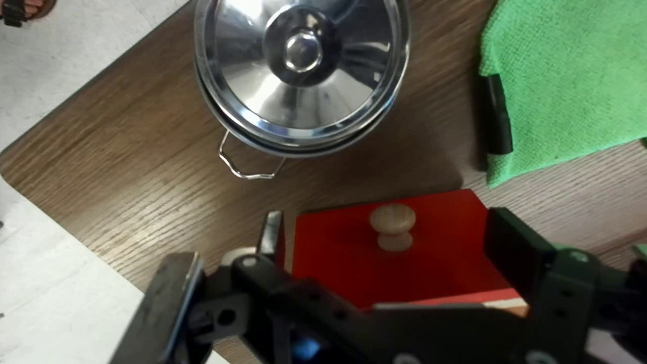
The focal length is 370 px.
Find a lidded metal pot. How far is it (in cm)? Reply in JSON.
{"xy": [304, 96], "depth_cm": 19.4}
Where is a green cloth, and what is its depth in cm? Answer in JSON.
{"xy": [571, 90], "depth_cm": 19.8}
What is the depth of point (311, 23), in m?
0.182
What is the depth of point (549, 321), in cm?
8.0
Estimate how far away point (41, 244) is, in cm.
122.6
